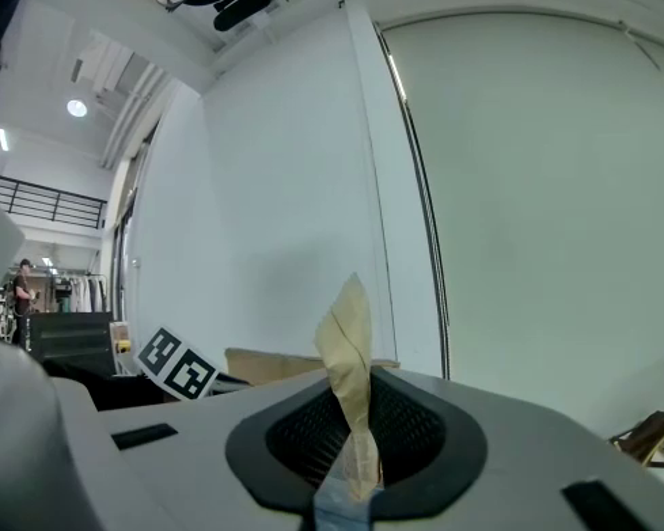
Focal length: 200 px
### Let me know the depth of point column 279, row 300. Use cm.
roughly 61.4 centimetres

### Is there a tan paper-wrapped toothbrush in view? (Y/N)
Y

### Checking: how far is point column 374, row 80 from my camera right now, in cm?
roughly 50.7 centimetres

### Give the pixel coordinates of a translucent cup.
I don't see a translucent cup.

